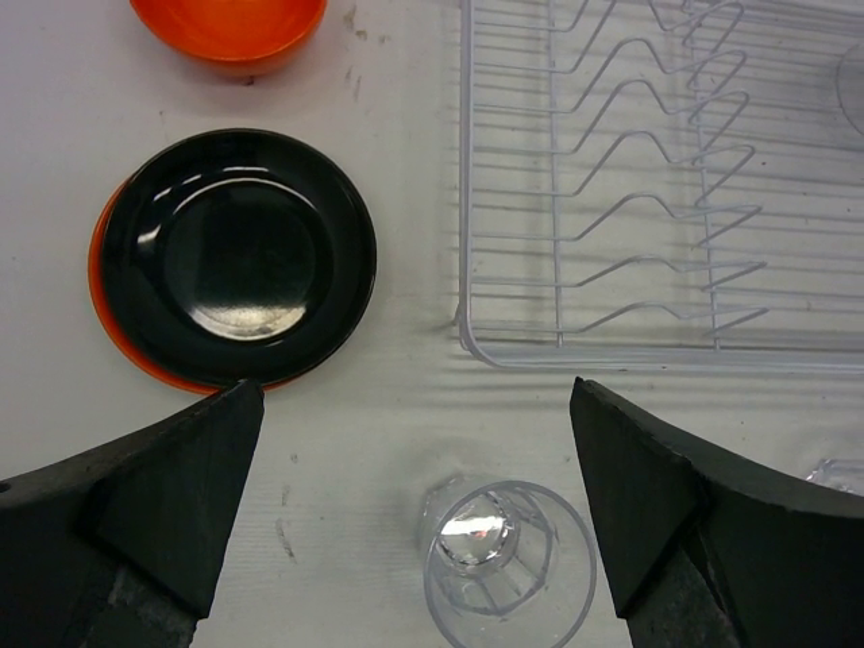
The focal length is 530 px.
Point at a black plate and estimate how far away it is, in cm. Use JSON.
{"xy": [238, 253], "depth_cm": 30.7}
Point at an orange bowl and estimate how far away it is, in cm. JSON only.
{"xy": [238, 37], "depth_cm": 32.9}
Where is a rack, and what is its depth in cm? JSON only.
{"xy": [662, 192], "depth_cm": 38.1}
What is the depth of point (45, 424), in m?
0.300
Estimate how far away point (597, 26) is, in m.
0.391
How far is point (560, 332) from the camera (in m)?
0.353
